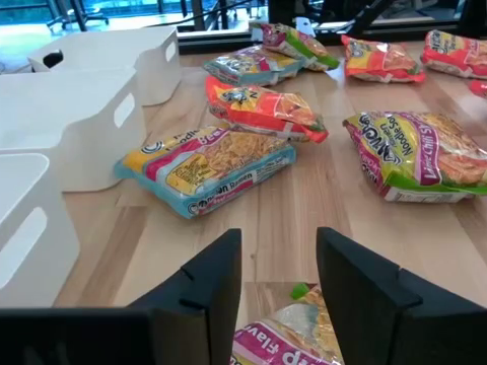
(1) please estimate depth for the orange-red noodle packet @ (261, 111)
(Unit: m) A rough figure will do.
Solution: 0.33 m
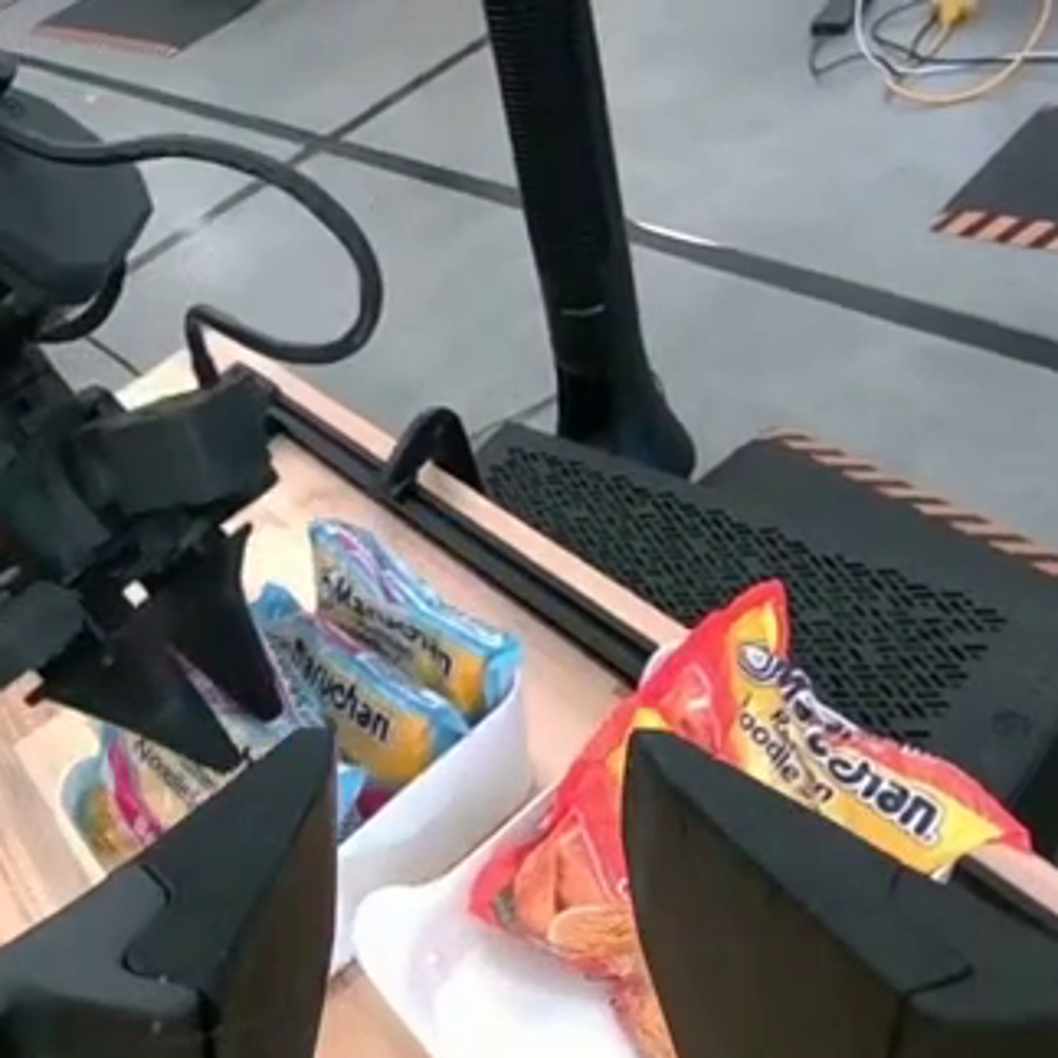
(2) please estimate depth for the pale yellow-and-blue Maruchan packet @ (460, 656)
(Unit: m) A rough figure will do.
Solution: 0.47 m
